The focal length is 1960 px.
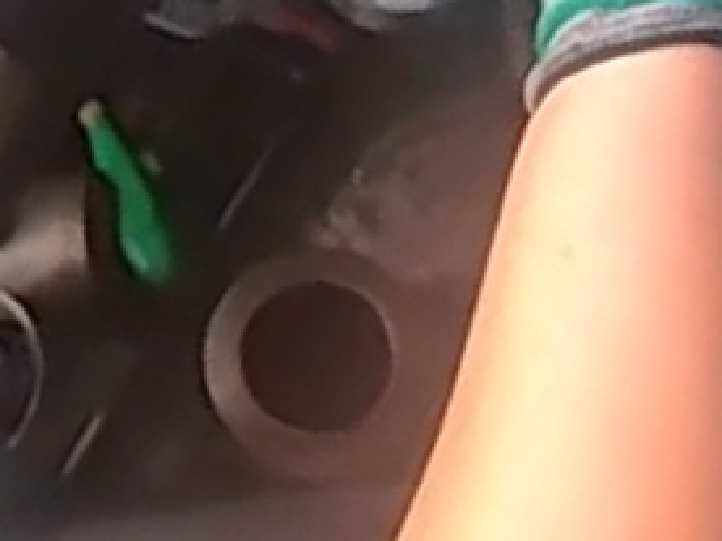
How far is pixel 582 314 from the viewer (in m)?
0.386

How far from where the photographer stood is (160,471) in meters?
0.887

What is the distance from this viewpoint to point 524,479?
37.7 cm

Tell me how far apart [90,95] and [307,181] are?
0.110m

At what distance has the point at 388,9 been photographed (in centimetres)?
53.6

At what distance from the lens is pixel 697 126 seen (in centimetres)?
39.2

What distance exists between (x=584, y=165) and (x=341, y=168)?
0.541 m

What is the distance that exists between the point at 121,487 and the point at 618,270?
1.708 feet

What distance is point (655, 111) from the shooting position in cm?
39.3

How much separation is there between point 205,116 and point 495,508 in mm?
565

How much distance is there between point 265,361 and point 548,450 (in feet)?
1.361

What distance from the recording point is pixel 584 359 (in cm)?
38.3

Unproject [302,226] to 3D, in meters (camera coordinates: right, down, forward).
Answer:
(-0.028, -0.021, 0.919)

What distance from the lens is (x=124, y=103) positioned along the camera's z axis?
0.912 m

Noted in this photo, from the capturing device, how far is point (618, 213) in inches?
15.36

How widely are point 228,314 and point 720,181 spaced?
1.372 feet

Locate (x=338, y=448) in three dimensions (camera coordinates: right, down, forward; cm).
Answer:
(-0.9, 7.1, 78.5)

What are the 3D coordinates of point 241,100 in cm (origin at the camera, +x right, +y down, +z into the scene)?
(-5.7, -8.1, 92.6)
